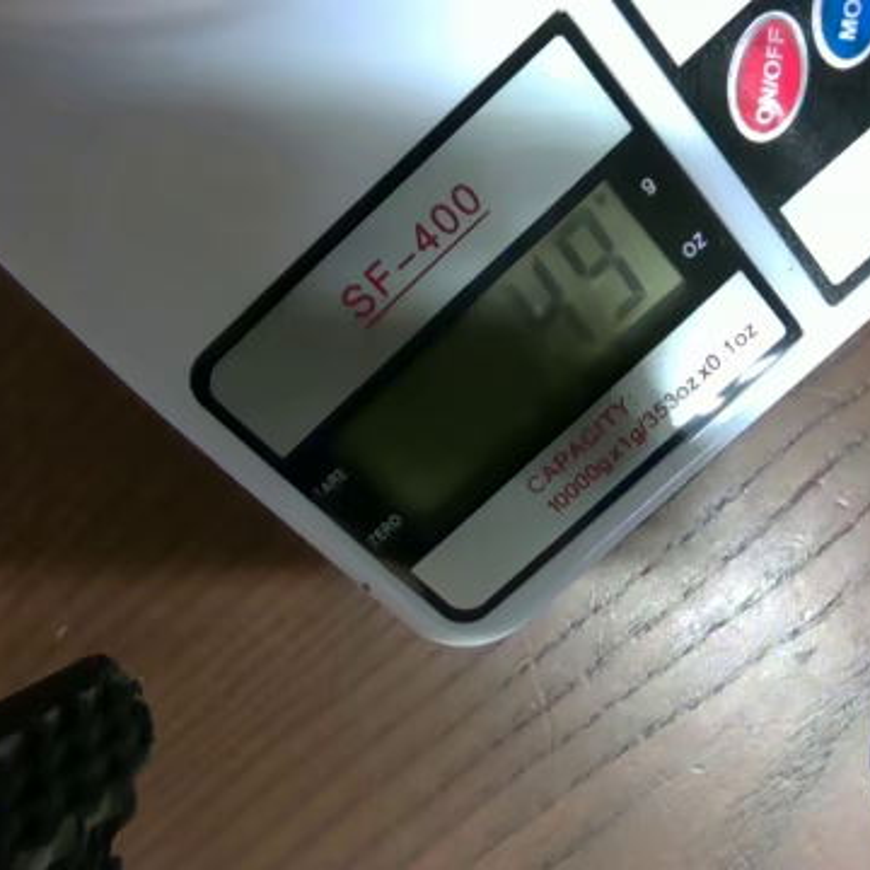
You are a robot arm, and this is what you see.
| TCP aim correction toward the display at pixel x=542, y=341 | right: 0.00 m, up: 0.04 m |
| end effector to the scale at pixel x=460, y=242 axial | 0.03 m |
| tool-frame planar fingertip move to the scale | left: 0.01 m, up: 0.05 m |
